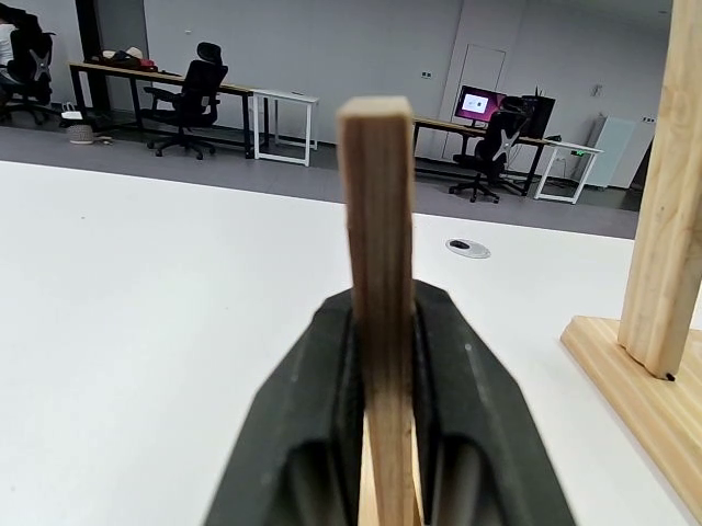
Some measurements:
The spot at pixel [248, 312] — depth? No need to be exact. Tell me briefly. About 273 mm from the camera.
The spot at pixel [182, 472] and the spot at pixel [660, 350]: which of them is farther from the lens? Tell me briefly. Farther: the spot at pixel [660, 350]
What's the camera depth reading for the spot at pixel [624, 393]? No need to be exact. Tell me briefly. 230 mm.
More than 520 mm between the camera and the spot at pixel [556, 397]? True or false? False.
